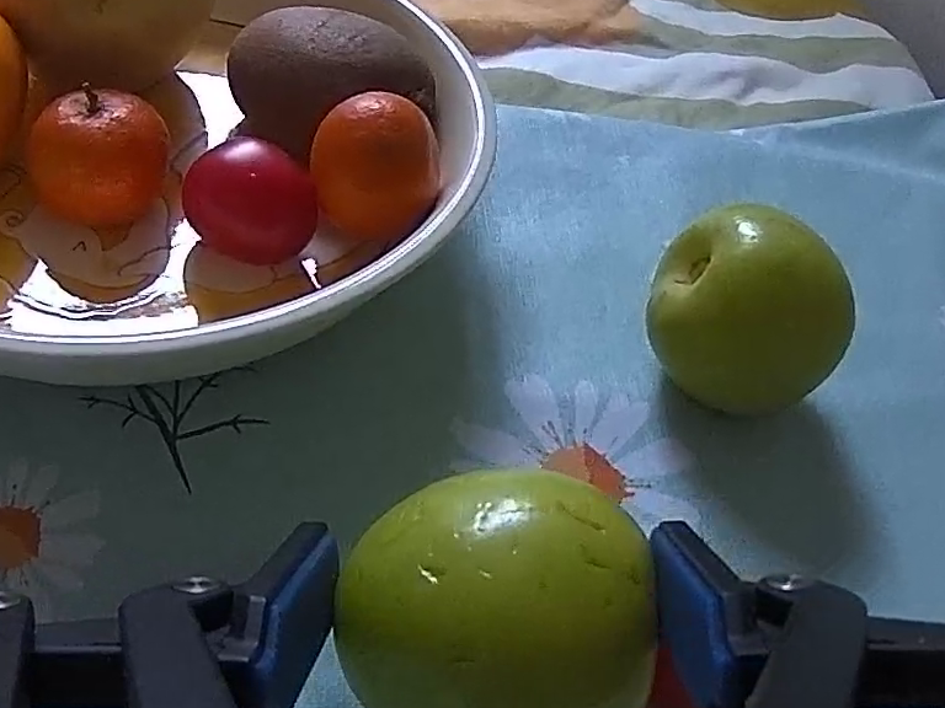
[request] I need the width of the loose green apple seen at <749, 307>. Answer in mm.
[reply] 53 mm
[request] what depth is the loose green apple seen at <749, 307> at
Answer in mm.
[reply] 212 mm
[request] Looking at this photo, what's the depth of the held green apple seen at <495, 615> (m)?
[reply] 0.117 m
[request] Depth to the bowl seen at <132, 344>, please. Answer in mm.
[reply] 165 mm
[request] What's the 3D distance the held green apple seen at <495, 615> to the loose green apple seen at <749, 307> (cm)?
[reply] 12.1 cm
